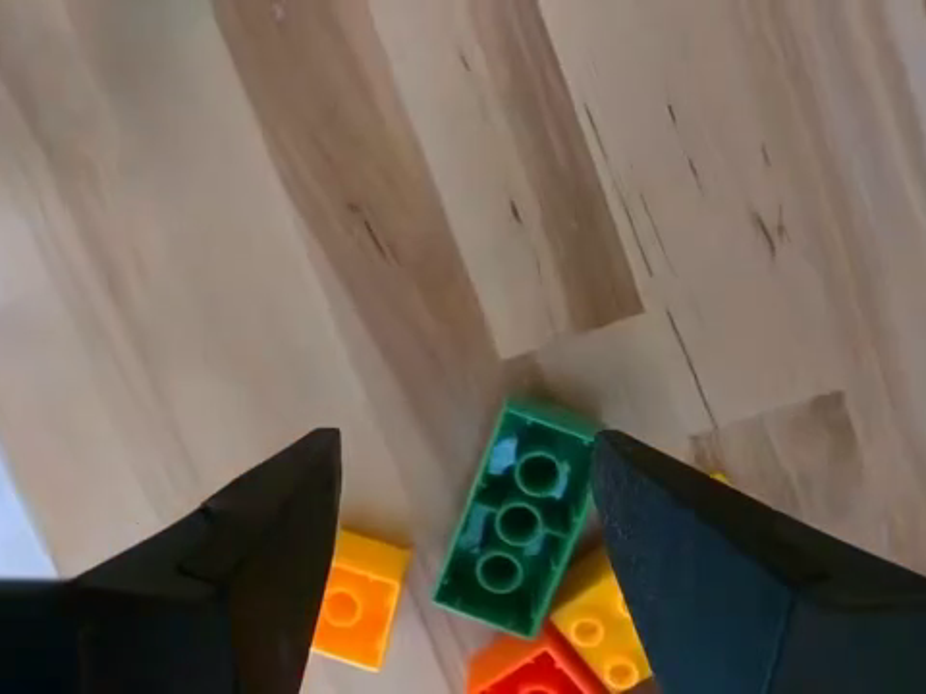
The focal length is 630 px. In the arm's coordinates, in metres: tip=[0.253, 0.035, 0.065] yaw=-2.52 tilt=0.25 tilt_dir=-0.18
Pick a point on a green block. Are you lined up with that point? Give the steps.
Green block: at (517, 521)
Where the gripper would land: (504, 370)
Error right in the picture ~ 0.005 m
Error up in the picture ~ -0.041 m
Picture right, in the arm's axes = (cos(yaw), sin(yaw)) = (cos(-2.52), sin(-2.52)) = (-0.813, -0.582)
Picture up, in the arm's axes = (-sin(yaw), cos(yaw)) = (0.582, -0.813)
Move = error right * picture right + error up * picture up = 0.005 * (-0.813, -0.582) + (-0.041) * (0.582, -0.813) = (-0.028, 0.030) m
Target = tip + move = (0.253, 0.035) + (-0.028, 0.030) = (0.225, 0.065) m
Distance to move = sqrt((-0.028)**2 + 0.030**2) = 0.041 m
Lined up (within 0.02 m)? 0.041 >= 0.02, so no
